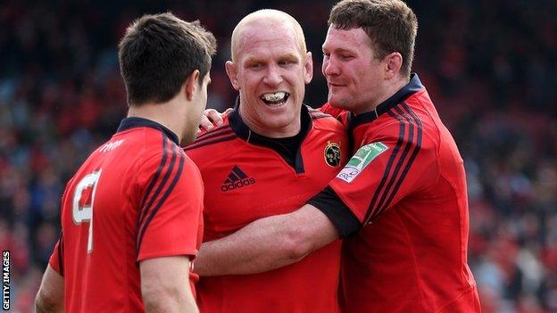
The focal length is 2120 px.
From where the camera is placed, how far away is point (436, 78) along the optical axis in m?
34.6

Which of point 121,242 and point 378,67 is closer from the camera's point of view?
point 121,242

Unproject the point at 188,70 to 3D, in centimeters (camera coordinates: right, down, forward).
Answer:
(-31, -29, 724)

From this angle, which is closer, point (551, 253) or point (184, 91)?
point (184, 91)

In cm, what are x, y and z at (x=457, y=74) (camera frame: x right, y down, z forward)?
(296, -136, 3503)

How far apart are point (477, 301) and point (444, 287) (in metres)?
0.41

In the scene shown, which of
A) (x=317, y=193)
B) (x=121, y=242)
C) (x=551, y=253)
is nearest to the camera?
(x=121, y=242)

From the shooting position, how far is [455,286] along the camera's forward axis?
30.0ft

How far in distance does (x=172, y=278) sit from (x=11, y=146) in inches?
800

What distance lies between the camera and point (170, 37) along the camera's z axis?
7.20m

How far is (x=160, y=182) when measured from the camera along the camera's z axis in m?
6.78

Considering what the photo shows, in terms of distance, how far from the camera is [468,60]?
35.9 meters

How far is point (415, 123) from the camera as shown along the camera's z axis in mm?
8867

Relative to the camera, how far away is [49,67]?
31.3m

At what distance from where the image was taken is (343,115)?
9664mm

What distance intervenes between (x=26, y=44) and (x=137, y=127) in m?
24.8

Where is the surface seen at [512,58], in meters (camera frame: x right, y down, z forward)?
(3.97, -1.66, 35.94)

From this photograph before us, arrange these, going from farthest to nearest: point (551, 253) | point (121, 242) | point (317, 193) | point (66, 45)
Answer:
point (66, 45)
point (551, 253)
point (317, 193)
point (121, 242)

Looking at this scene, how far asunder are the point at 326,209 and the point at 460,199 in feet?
3.02

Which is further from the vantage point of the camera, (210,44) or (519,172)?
(519,172)

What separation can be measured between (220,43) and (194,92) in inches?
1032

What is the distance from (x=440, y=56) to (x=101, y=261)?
28.7m

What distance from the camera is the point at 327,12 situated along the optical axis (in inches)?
1369
